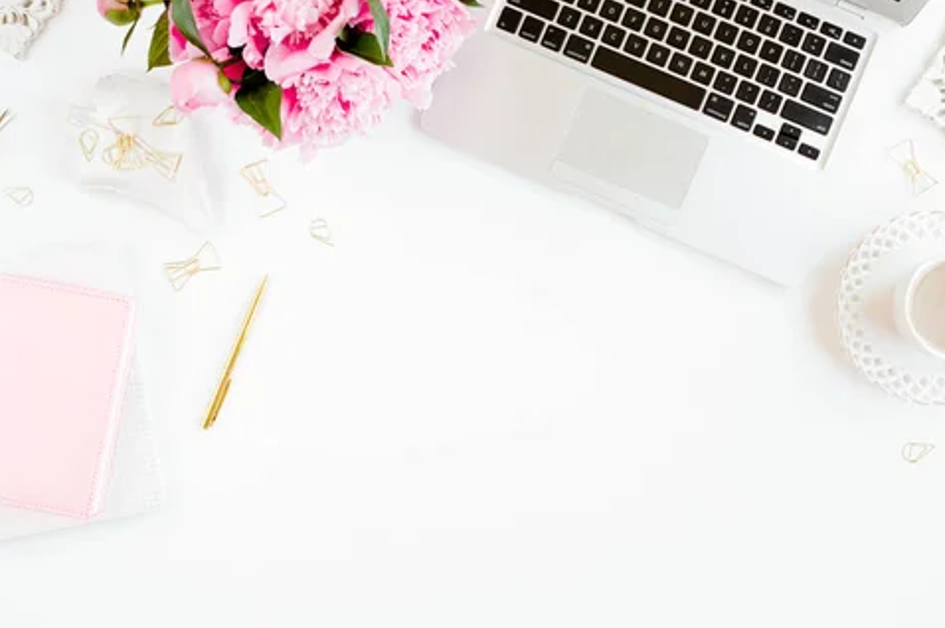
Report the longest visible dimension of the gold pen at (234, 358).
Estimated 12.8 cm.
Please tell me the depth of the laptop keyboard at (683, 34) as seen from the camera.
It's 103.9 cm away.
